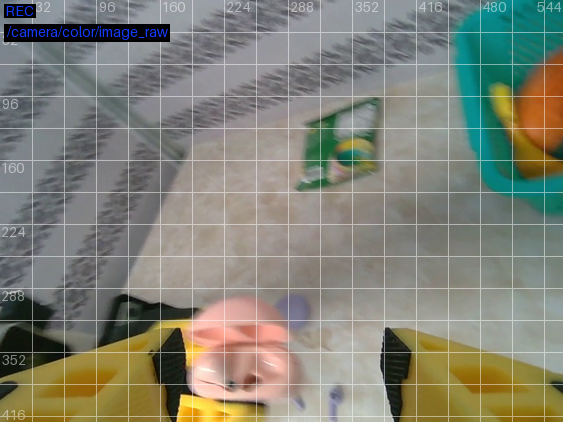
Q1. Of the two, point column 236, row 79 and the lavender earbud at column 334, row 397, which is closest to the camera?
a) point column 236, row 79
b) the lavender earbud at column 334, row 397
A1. b

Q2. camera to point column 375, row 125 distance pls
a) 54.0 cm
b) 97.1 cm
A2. a

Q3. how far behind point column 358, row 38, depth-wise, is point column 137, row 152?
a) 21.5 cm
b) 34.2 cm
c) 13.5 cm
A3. b

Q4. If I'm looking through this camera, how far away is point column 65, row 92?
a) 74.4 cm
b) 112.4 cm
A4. a

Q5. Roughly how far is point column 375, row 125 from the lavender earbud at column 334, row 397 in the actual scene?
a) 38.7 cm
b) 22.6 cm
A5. a

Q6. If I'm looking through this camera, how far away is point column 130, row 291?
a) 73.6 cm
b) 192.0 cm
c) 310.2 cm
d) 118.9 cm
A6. a

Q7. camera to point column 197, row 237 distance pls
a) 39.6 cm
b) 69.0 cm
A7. b

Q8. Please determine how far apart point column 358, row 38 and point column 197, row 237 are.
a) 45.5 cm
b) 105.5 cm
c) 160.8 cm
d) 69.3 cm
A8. a

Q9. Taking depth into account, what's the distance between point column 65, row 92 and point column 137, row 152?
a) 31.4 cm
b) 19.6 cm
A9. b

